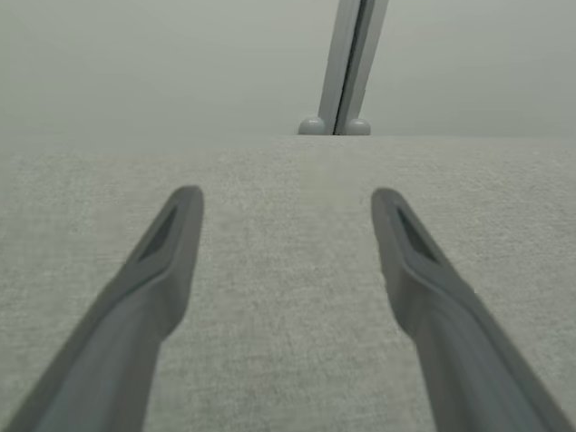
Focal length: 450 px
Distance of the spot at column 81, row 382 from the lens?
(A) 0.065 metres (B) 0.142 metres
A
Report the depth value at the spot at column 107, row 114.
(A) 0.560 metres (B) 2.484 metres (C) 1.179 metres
A
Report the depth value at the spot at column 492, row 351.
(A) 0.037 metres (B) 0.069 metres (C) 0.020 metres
B
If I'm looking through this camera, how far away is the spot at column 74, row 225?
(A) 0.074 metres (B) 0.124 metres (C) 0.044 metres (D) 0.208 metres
D
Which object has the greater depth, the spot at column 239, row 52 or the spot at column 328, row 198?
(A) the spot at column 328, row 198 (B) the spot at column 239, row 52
B
